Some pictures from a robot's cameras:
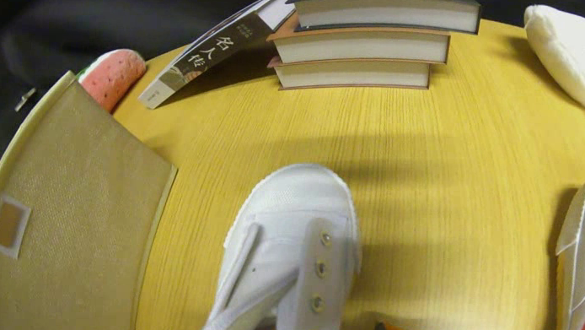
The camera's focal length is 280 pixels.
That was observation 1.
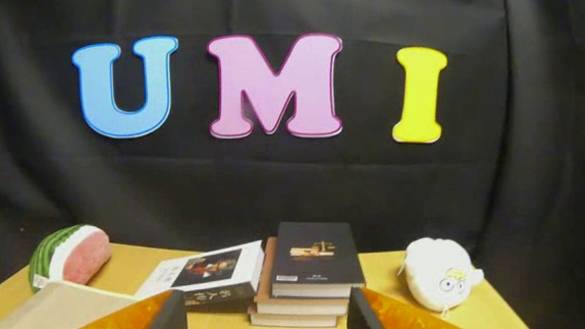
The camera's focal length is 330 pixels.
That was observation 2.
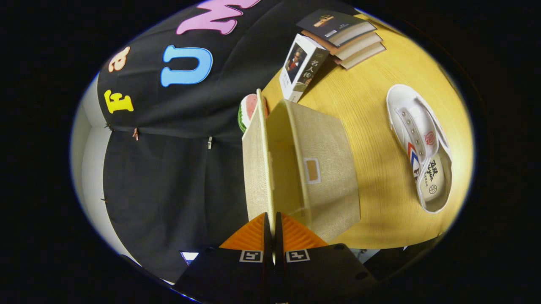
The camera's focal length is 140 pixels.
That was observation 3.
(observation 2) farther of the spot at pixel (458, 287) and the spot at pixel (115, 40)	the spot at pixel (115, 40)
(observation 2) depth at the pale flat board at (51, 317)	33.7cm
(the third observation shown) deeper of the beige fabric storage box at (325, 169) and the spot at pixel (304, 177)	the beige fabric storage box at (325, 169)
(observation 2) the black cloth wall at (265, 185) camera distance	95.8cm
